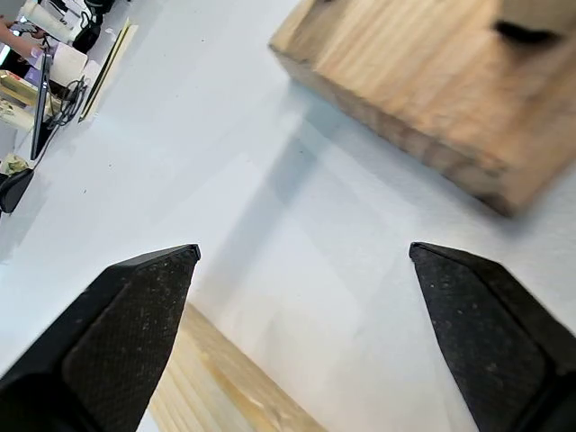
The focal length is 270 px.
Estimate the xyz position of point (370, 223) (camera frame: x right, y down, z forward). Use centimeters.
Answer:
(3.1, -0.4, 11.4)

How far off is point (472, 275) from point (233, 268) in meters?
0.111

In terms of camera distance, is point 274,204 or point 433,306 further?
point 274,204

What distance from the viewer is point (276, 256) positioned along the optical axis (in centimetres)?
13.3

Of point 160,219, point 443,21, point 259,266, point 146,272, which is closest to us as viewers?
point 146,272

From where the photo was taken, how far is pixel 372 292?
0.103 metres

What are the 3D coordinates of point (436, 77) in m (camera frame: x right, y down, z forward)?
(0.048, -0.052, 0.092)

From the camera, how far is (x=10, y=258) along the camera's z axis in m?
0.427

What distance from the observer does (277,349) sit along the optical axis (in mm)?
116

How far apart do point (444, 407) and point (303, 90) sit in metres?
0.166

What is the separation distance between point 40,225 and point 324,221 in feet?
1.511

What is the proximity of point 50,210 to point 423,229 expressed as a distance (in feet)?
1.603

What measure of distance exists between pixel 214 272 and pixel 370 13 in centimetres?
14.7

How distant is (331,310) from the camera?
0.109 meters

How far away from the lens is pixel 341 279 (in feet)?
0.366

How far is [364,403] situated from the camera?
0.091 m

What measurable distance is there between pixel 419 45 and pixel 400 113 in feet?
0.091

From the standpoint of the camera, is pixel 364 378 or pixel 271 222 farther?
pixel 271 222

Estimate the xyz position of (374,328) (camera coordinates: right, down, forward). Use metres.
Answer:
(0.028, 0.034, 0.098)

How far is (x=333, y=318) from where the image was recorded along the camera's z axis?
0.107m

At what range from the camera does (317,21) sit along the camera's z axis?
142 mm

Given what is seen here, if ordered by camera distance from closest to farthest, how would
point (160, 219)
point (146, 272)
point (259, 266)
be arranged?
1. point (146, 272)
2. point (259, 266)
3. point (160, 219)

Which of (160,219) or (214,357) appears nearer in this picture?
(214,357)
